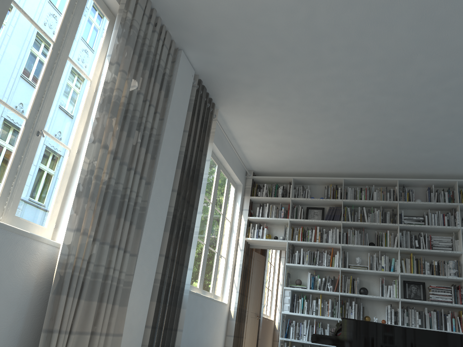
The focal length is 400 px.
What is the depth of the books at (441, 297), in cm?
578.2
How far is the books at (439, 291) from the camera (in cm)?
580.4
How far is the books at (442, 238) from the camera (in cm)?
607.2
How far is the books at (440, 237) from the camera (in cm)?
607.7
